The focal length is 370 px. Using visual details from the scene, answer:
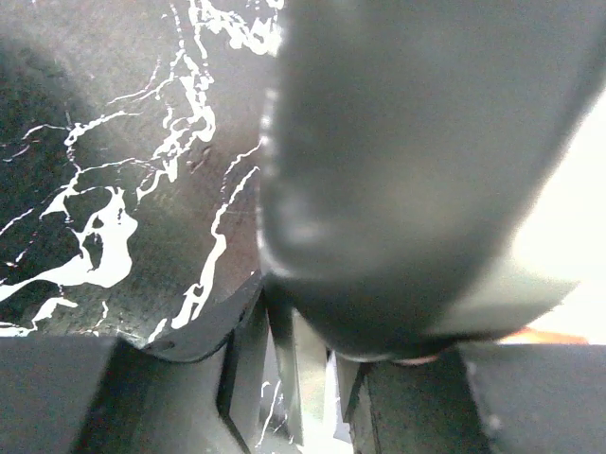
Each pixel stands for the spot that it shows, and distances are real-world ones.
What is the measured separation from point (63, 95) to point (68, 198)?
0.037 m

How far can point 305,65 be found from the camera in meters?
0.072

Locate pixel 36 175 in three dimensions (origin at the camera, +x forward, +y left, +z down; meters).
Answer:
(0.126, 0.093, -0.019)

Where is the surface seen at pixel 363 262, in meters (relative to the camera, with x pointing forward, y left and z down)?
(0.064, -0.010, 0.006)

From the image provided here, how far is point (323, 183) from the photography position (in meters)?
0.069

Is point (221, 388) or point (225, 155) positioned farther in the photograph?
point (225, 155)

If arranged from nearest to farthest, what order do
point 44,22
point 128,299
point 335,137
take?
point 335,137, point 44,22, point 128,299

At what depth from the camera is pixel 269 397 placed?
235mm

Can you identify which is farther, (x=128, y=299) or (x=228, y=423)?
(x=128, y=299)

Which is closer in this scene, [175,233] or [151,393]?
[151,393]

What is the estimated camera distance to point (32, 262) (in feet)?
0.415

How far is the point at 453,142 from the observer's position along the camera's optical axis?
51mm

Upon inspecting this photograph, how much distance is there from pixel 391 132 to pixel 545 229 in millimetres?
25

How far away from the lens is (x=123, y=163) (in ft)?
0.497

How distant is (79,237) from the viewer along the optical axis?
13.8 cm

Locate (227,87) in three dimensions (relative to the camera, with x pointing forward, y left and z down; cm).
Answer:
(19.6, 4.1, -7.6)

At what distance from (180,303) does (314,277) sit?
4.79 inches

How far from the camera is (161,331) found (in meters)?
0.170

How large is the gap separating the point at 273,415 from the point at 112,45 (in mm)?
224

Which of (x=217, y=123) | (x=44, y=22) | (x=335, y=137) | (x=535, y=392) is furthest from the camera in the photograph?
(x=217, y=123)

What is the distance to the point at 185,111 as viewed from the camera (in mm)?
175

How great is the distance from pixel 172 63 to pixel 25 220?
92 millimetres

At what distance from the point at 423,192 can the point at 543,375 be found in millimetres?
28
